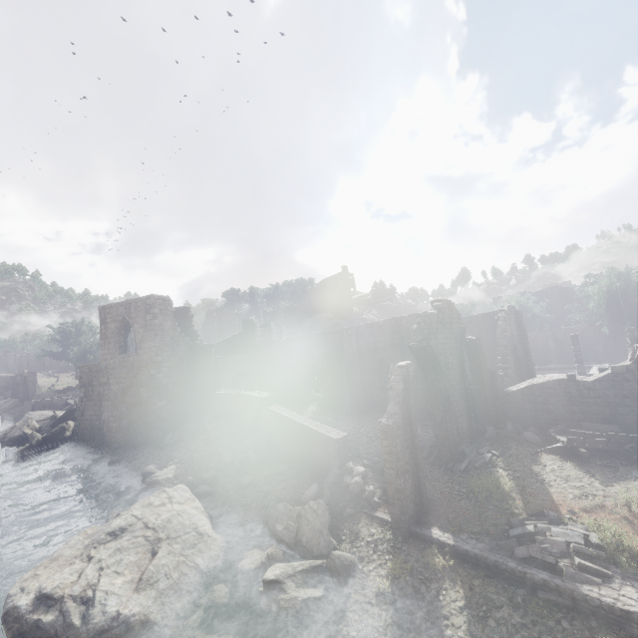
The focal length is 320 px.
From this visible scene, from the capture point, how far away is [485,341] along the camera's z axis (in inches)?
1123

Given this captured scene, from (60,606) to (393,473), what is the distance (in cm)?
997

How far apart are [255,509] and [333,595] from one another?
5.68 m

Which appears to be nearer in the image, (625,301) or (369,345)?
(369,345)

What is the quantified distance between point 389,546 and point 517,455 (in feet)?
27.2

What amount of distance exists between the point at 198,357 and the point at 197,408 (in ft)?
14.2

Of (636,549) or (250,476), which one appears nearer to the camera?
(636,549)

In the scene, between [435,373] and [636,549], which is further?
[435,373]

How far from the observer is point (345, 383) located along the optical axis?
84.1ft

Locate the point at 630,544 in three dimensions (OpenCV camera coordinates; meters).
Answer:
(8.35, 6.06, 8.55)

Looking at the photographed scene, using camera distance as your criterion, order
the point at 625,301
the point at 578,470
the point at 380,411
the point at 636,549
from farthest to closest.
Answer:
the point at 625,301, the point at 380,411, the point at 578,470, the point at 636,549

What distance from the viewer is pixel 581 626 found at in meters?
7.29

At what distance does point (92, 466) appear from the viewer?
2264 centimetres

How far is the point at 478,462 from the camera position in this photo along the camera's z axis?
1420 centimetres

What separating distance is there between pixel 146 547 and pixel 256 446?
8.22m

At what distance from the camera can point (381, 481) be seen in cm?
1392

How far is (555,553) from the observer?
29.1 feet

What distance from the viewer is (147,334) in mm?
24719

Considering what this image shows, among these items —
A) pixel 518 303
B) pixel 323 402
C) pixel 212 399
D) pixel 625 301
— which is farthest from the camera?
pixel 518 303

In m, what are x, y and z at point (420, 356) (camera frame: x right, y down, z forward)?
(4.50, 1.66, 14.18)

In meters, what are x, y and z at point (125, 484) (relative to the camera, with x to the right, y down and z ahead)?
(-11.61, 9.94, 19.11)

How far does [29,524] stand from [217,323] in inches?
2070

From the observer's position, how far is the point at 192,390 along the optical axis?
1073 inches
